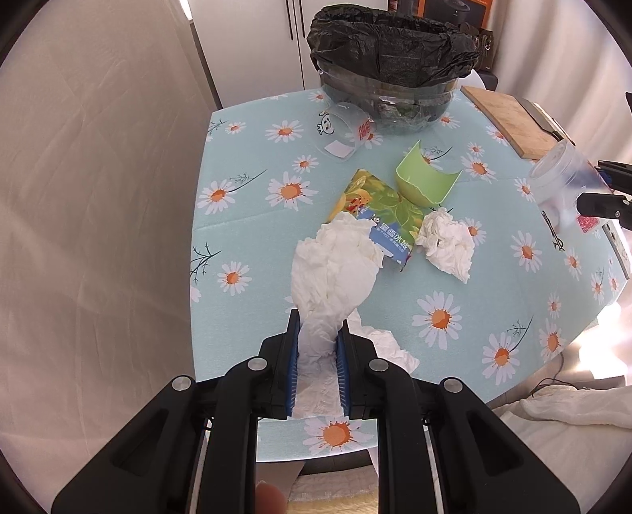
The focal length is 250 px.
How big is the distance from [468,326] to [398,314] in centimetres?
8.5

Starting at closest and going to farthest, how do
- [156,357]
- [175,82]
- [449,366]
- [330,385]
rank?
1. [330,385]
2. [449,366]
3. [156,357]
4. [175,82]

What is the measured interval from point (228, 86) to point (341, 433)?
153.5cm

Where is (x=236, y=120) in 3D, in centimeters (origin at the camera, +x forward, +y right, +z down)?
(40.1, -15.2, -25.9)

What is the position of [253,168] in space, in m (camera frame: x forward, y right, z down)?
(0.339, -0.092, -0.130)

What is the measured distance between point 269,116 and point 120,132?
34.4 centimetres

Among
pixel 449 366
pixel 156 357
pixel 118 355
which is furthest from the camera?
pixel 156 357

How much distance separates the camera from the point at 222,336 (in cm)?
24.3

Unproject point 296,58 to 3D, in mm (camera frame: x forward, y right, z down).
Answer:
(1020, -107, -1076)

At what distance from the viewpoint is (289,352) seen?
0.086 m

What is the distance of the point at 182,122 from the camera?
67.7cm

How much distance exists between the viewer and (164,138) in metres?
0.565

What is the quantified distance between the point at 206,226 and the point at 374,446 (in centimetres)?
32.5

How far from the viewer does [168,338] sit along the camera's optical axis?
47.3 centimetres

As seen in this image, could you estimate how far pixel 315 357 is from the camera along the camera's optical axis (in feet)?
0.314

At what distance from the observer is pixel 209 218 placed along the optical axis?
0.307 metres

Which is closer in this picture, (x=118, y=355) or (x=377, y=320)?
(x=377, y=320)

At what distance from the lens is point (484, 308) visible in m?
0.233

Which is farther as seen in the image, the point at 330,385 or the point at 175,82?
the point at 175,82

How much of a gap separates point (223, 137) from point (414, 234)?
357mm

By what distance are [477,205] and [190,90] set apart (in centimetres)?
103.8

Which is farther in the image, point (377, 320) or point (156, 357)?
point (156, 357)

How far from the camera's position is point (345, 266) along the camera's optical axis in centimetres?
11.5
